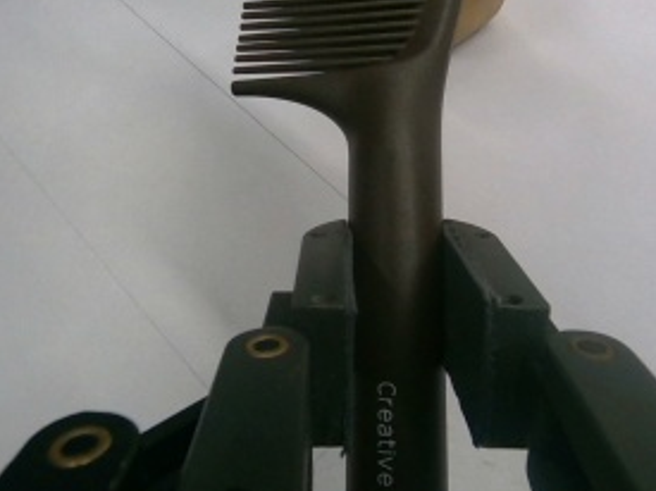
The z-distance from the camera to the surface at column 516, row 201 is 22.6 cm.
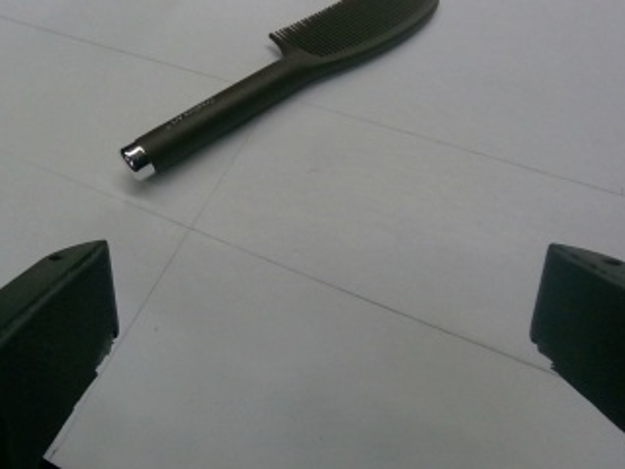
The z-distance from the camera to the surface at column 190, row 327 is 17.9 cm.
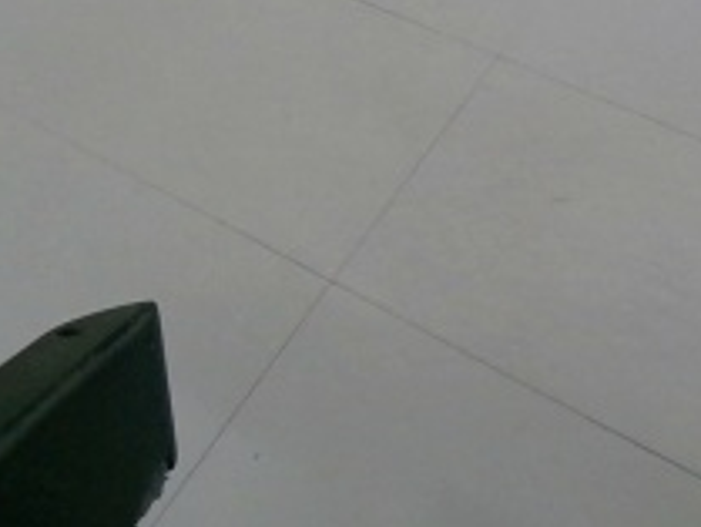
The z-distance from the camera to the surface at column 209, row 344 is 19.7 cm.
